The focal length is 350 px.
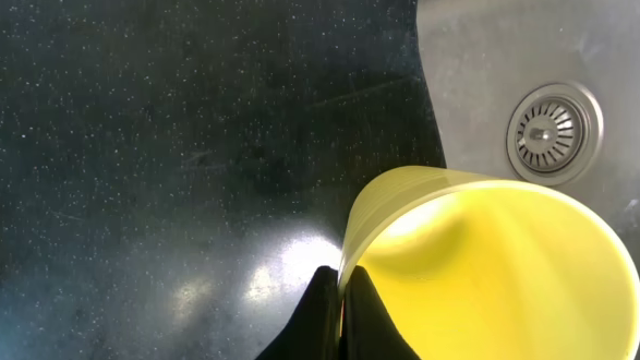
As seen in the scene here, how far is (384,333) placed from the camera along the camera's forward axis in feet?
0.227

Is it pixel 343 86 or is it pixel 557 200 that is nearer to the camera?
pixel 557 200

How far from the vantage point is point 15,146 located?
0.470 ft

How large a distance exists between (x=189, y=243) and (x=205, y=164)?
0.121 feet

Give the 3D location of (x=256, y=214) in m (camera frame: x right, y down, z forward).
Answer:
(-0.029, 0.016, 0.163)

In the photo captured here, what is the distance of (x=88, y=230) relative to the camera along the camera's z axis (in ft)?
0.499

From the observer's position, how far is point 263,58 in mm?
155

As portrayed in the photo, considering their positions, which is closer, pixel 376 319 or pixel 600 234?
pixel 376 319

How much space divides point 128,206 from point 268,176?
2.45 inches

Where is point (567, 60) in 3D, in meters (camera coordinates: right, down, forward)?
(0.127, -0.061, 0.177)

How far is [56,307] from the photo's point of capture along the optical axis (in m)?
0.154

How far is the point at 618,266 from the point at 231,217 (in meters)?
0.141

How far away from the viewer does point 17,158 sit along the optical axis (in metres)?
0.144

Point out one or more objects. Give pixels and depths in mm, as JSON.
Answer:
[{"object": "yellow cup", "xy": [493, 277], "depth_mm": 143}]

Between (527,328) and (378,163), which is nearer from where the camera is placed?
(527,328)

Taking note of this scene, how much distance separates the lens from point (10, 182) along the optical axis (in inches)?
5.70

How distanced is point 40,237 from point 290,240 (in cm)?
10.6

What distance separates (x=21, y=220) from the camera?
0.483 feet
